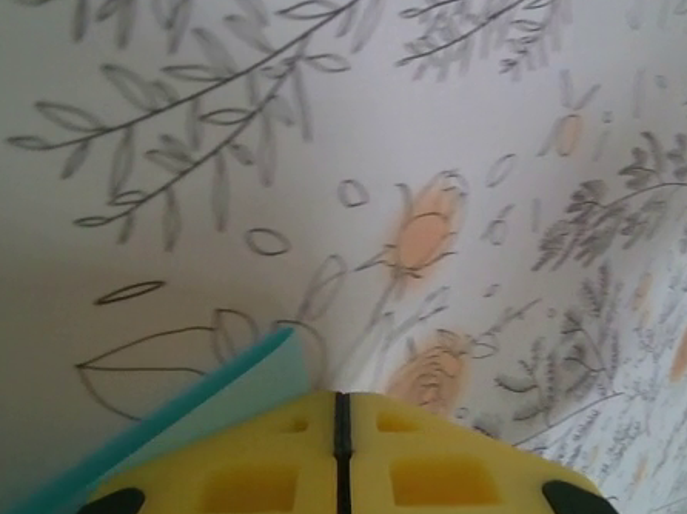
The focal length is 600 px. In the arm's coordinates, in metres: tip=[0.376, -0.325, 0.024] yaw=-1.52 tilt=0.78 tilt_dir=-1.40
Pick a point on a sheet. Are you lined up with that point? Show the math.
Sheet: pixel (452, 105)
Where the gripper would land if lowered straight down: (321, 403)
Offset right in the image ≈ 0.028 m
Offset up in the image ≈ 0.045 m
Image right, in the arm's axes = (cos(yaw), sin(yaw)) = (cos(-1.52), sin(-1.52)) = (0.051, -0.999)
Image up, in the arm's axes = (-sin(yaw), cos(yaw)) = (0.999, 0.051)
Move = offset right · image right + offset up · image up = 0.028 · (0.051, -0.999) + 0.045 · (0.999, 0.051) = (0.046, -0.026) m
Target = tip + move = (0.376, -0.325) + (0.046, -0.026) = (0.422, -0.351) m
Distance to move = √(0.046² + (-0.026)²) = 0.053 m
Lined up (within 0.02 m)? 0.053 ≥ 0.02, so no
